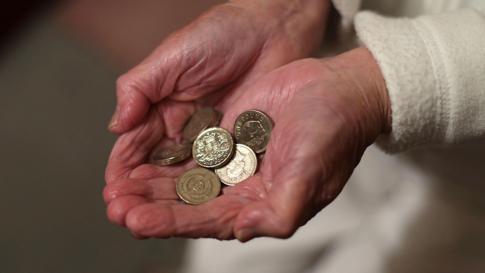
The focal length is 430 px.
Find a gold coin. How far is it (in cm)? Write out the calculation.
Location: (198, 186)
Edges: (175, 187), (220, 184)
Apparent size = √((220 - 175)² + (187 - 184)²) = 45 px
Physical size ≈ 2.2 cm
Depth = focal length × physical size / apparent size = 430 × 2.2 / 45 = 21.0 cm
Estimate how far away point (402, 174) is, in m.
0.257
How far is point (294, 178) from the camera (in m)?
0.167
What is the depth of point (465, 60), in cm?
19.3
